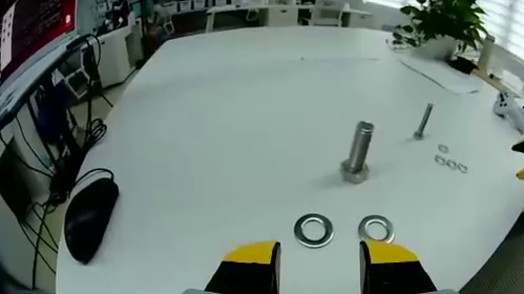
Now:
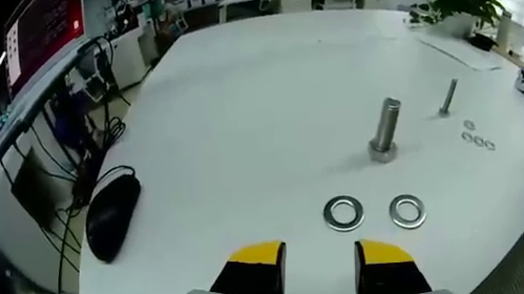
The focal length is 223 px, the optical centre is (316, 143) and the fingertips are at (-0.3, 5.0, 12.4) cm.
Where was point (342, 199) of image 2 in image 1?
[312, 217]
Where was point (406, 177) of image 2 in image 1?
[377, 198]
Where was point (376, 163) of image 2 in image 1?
[348, 183]
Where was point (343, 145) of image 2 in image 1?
[317, 164]
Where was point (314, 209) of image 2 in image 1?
[285, 225]
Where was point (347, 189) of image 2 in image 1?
[317, 207]
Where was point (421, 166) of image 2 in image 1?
[393, 187]
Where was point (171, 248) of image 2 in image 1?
[149, 255]
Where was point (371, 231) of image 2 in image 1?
[340, 248]
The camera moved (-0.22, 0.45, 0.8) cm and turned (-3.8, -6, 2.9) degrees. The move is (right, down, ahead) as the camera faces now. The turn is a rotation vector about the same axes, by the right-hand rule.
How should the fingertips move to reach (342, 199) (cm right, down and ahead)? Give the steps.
In image 1: (312, 217)
Lens distortion: small
Without the rotation = (312, 217) rotated by (3.8, 6, -2.9) degrees = (339, 201)
Parallax in x = 339 - 342 = -3 px, too small to triangulate
Depth by eye ≈ 20.1 cm
Right of the camera ≈ 2.4 cm
Down from the camera ≈ 5.2 cm
Offset = (right, down, depth) - fingertips = (2.4, 5.2, 20.1) - (-0.3, 5.0, 12.4) = (2.7, 0.2, 7.7) cm
Between the fingers? no
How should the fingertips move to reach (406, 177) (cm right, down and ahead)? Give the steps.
In image 1: (377, 198)
Lens distortion: small
Without the rotation = (377, 198) rotated by (3.8, 6, -2.9) degrees = (404, 180)
Parallax in y = 180 - 177 = 3 px, too small to triangulate
Depth by eye ≈ 21.7 cm
Right of the camera ≈ 9.4 cm
Down from the camera ≈ 3.6 cm
Offset = (right, down, depth) - fingertips = (9.4, 3.6, 21.7) - (-0.3, 5.0, 12.4) = (9.7, -1.4, 9.3) cm
Between the fingers? no
